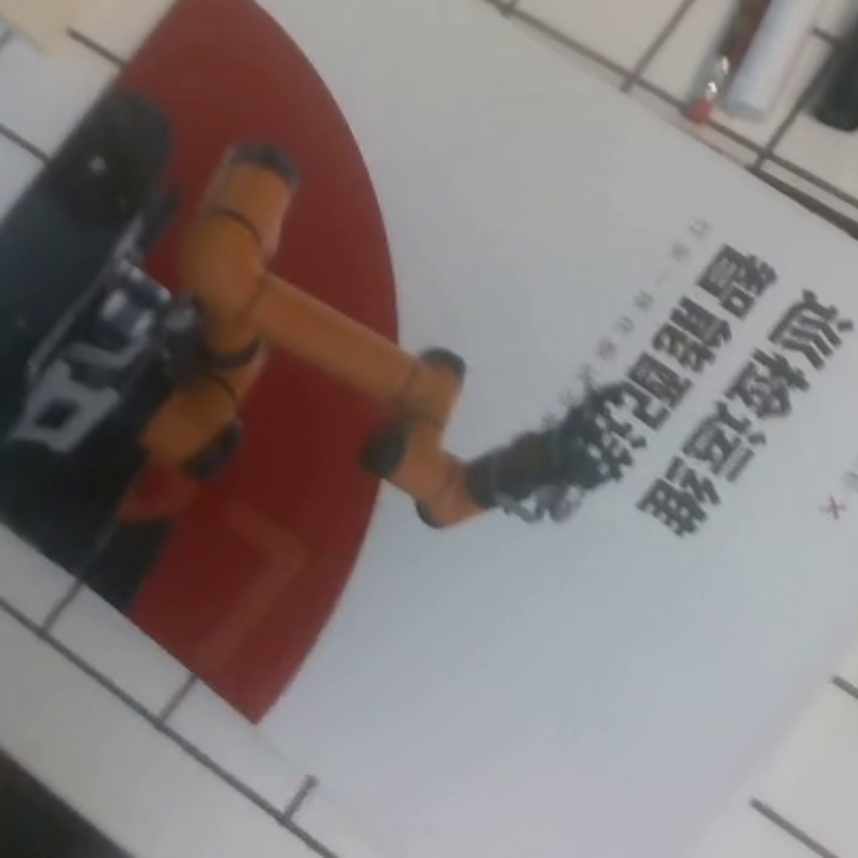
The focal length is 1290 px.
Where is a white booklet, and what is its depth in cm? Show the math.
Location: (536, 701)
Edge pixels: (268, 735), (658, 120)
Size in the image = √((658 − 268)² + (735 − 120)²) = 728 px
True size ≈ 21.3 cm
Distance = focal length × true size ÷ size in the image = 1290 × 21.3 ÷ 728 = 37.7 cm
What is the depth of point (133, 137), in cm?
41.2
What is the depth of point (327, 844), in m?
0.361
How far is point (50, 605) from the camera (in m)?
0.389
